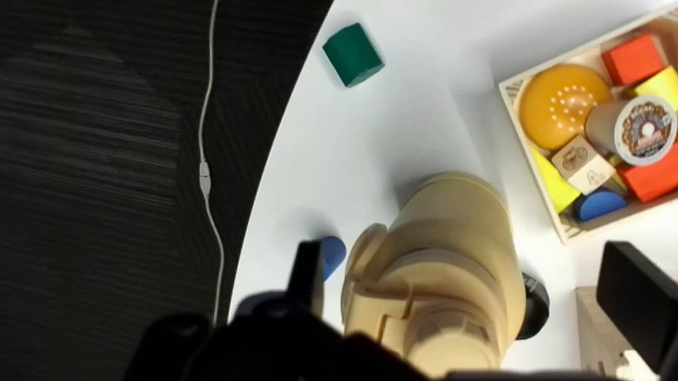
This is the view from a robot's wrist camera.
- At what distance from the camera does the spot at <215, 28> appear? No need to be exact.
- Around 1.4 m.
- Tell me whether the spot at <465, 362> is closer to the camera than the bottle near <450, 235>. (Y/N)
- Y
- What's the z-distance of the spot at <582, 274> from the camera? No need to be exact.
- Approximately 0.4 m.
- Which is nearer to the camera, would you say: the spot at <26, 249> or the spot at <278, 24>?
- Looks like the spot at <278, 24>.
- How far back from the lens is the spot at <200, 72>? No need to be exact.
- 1.4 m or so.
